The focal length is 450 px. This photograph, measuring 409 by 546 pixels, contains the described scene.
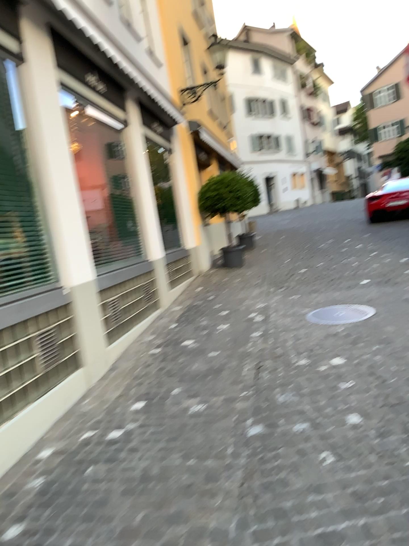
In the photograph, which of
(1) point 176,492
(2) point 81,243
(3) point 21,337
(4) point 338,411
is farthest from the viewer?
(2) point 81,243

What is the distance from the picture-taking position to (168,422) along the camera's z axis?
3.16 metres

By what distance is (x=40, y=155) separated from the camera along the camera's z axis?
3902 millimetres

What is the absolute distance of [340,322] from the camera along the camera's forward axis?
15.8 feet

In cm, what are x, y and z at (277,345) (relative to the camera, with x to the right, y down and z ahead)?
(72, 77, 443)

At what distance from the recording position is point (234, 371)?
395 cm

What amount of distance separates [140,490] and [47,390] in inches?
55.0

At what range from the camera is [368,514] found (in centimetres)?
201

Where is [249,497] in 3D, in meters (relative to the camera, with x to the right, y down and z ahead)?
(0.23, 1.15, 2.25)

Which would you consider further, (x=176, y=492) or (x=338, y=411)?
(x=338, y=411)

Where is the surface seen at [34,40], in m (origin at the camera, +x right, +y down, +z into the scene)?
(-1.50, -2.01, 3.99)

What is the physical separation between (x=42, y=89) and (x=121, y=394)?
2745mm

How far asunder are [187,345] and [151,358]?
440 millimetres

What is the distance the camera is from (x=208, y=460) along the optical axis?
2615mm

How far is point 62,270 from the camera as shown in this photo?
3990mm

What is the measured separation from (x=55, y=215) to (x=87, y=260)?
0.56 m

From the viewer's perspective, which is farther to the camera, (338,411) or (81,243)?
(81,243)

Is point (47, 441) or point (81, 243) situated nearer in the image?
point (47, 441)

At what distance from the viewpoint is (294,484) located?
2291 millimetres

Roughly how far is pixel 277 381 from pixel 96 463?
1.53m

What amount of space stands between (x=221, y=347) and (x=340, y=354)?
122 cm

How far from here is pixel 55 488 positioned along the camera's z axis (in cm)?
254

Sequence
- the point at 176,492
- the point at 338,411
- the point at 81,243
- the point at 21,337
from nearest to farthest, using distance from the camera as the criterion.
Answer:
1. the point at 176,492
2. the point at 338,411
3. the point at 21,337
4. the point at 81,243
